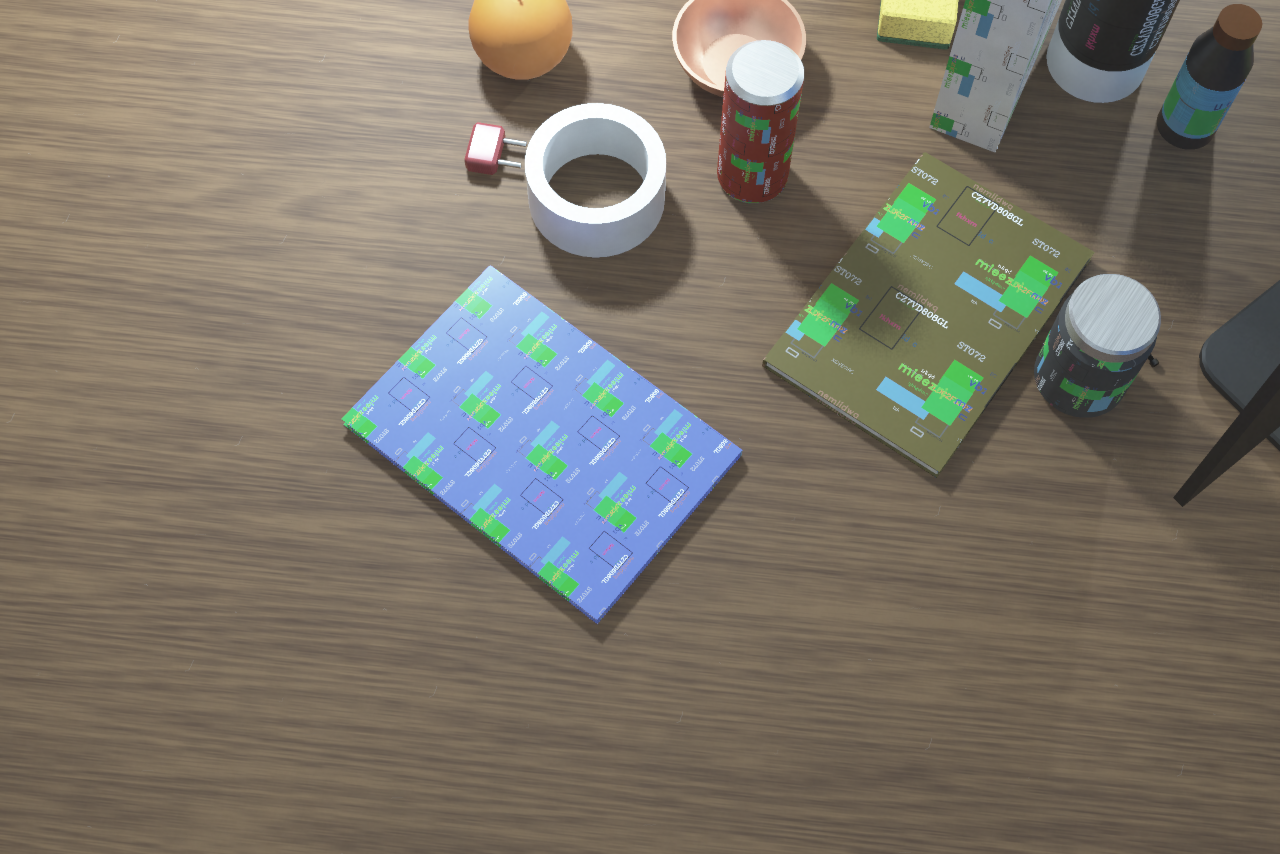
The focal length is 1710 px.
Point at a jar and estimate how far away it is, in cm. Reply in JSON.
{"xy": [1097, 345], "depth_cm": 110.8}
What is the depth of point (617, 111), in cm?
124.1
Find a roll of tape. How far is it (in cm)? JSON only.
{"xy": [590, 139], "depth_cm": 126.4}
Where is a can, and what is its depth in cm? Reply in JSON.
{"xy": [759, 120], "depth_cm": 116.3}
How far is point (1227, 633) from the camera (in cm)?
113.5
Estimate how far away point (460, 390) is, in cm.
119.3
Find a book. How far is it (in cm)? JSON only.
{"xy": [543, 442], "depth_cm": 117.7}
